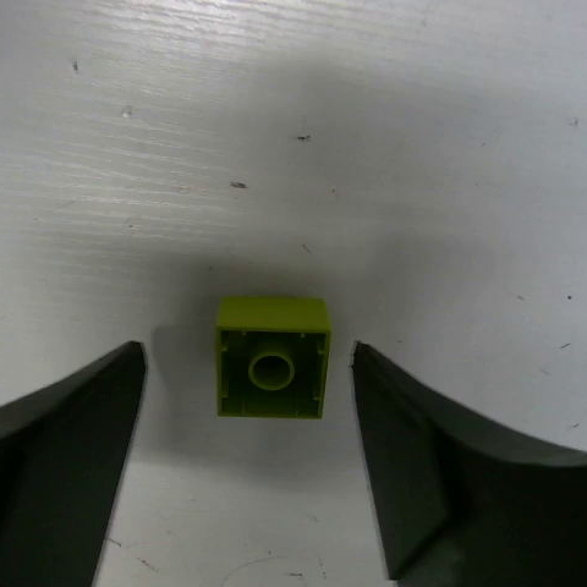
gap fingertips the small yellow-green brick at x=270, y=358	0.9cm
